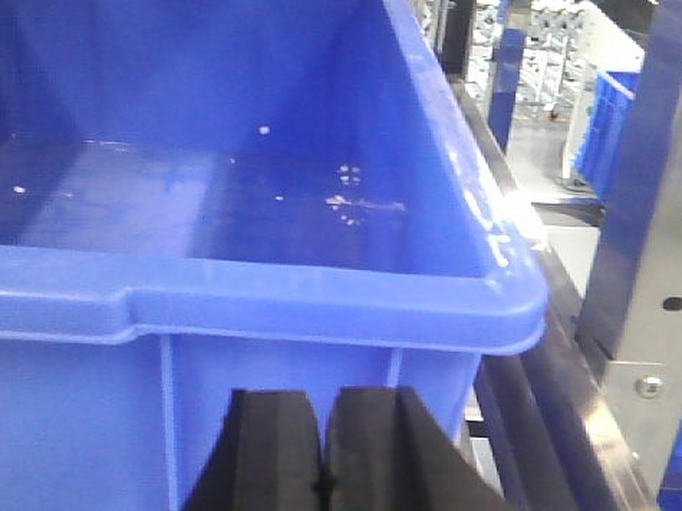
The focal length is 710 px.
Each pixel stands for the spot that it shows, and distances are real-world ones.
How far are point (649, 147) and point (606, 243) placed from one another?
0.201 ft

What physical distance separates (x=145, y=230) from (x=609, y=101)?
30.01 inches

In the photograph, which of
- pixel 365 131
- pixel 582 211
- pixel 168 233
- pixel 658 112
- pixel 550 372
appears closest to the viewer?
pixel 658 112

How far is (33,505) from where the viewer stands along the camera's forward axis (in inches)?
9.41

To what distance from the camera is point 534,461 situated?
37.5 centimetres

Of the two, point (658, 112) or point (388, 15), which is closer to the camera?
point (658, 112)

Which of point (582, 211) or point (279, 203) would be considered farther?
point (582, 211)

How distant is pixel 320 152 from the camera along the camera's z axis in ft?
2.091

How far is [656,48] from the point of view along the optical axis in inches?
13.45

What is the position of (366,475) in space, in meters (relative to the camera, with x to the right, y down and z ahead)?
(0.003, 0.027, 0.089)

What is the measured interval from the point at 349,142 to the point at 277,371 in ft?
1.435

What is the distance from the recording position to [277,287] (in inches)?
7.48

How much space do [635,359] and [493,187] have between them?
6.95 inches

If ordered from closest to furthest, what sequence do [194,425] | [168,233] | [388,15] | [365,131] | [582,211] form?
1. [194,425]
2. [388,15]
3. [168,233]
4. [365,131]
5. [582,211]

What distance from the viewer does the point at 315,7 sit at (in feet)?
1.893

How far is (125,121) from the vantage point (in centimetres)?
62.0

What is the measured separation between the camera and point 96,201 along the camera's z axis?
541mm

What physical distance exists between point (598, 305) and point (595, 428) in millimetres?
74

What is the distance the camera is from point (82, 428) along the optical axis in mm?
220

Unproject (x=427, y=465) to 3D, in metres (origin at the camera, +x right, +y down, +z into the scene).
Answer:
(0.011, 0.026, 0.088)

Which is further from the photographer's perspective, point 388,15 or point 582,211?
point 582,211

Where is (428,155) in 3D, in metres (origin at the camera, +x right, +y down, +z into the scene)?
(0.038, -0.043, 0.308)

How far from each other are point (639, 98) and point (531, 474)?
0.647ft
